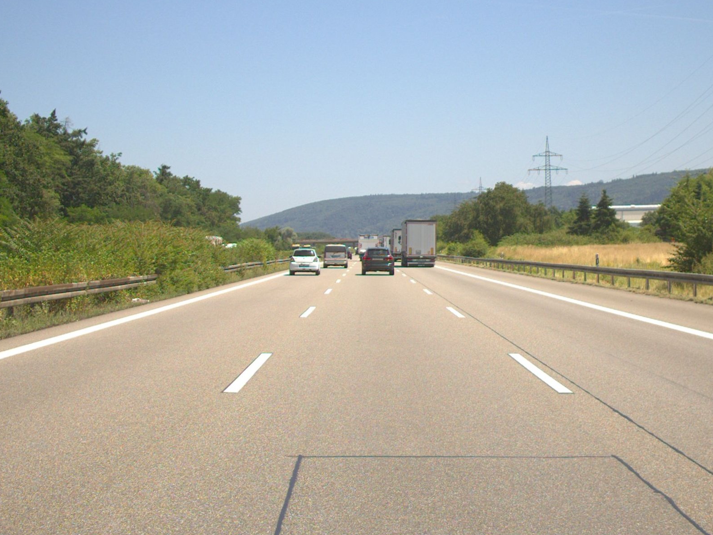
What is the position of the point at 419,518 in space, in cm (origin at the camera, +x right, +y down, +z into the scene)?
(36, 141, 874)

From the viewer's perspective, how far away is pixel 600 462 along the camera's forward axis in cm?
1097

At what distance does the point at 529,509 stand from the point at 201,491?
2110mm

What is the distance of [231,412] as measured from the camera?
14242 millimetres

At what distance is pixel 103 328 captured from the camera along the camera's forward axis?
28.1 m

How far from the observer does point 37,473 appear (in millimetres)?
10465

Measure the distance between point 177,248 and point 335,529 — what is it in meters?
39.9

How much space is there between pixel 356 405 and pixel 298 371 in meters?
4.13

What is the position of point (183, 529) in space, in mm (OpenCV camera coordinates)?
(-935, 1411, 8393)

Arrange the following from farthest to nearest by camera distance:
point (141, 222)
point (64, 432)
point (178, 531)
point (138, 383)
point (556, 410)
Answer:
point (141, 222) > point (138, 383) > point (556, 410) > point (64, 432) > point (178, 531)

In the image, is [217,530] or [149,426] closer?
[217,530]

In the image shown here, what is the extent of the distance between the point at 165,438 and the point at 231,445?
715 millimetres

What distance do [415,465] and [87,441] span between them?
279 centimetres

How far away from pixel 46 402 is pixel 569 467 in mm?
6226

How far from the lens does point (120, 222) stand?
50997 mm

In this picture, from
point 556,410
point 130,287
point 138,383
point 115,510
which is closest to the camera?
point 115,510

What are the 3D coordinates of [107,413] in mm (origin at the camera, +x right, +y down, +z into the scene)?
(-2268, 1326, 14130)

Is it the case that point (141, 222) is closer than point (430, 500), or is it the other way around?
point (430, 500)

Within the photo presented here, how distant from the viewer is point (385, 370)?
1913 cm

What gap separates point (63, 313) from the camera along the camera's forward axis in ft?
100

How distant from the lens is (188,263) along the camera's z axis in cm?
5053

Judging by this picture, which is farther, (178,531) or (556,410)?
(556,410)

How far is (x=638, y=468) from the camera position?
10611mm
